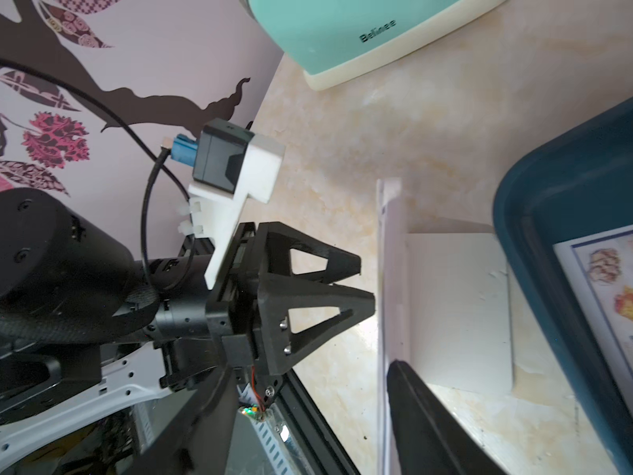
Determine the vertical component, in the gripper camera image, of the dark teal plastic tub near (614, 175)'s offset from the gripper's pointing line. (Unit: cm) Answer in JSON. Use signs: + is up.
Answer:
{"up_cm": 2.5}
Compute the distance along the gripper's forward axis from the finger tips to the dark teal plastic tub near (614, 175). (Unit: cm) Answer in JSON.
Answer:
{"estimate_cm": 15.7}
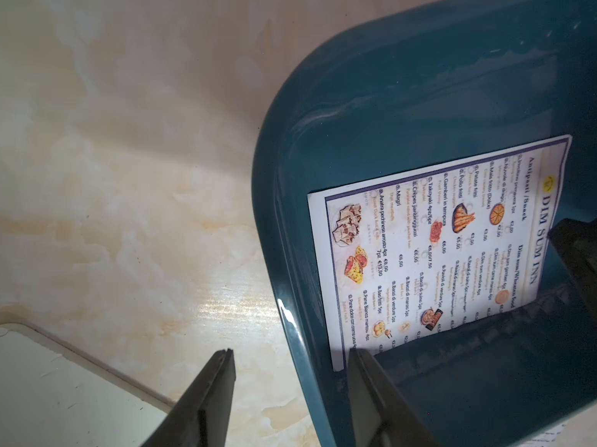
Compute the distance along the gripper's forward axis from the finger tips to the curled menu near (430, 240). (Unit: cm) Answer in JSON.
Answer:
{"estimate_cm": 9.6}
